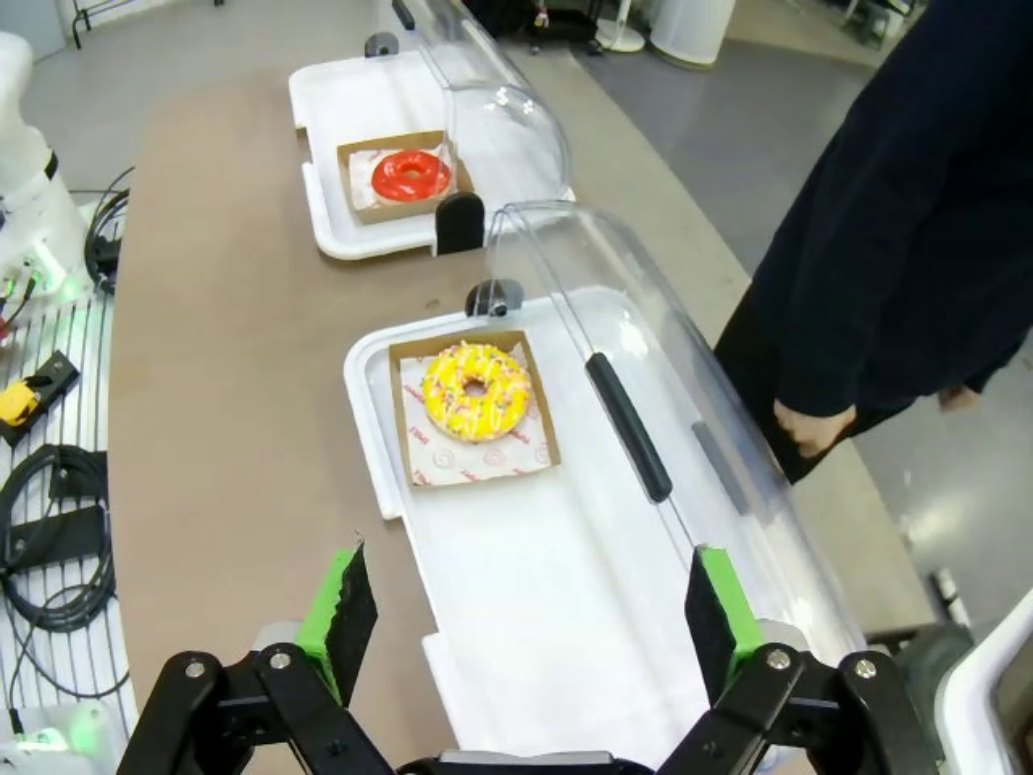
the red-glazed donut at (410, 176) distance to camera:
64.2 cm
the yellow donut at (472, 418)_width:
9.4 cm
